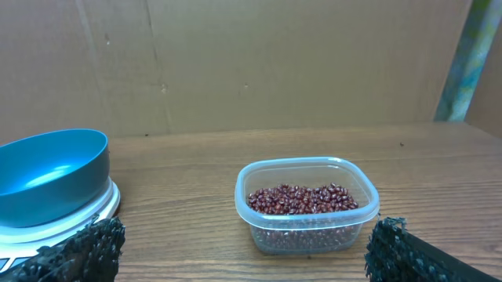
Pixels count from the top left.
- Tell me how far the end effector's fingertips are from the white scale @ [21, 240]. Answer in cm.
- Roughly 34.0 cm.
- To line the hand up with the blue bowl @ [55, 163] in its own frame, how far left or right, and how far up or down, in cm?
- Left by 30.7 cm, then down by 12.7 cm.
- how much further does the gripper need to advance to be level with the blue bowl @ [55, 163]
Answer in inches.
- Roughly 10.7 in.
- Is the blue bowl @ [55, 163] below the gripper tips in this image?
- No.
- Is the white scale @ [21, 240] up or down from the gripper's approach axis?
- Down.
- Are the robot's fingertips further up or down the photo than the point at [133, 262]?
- Up.
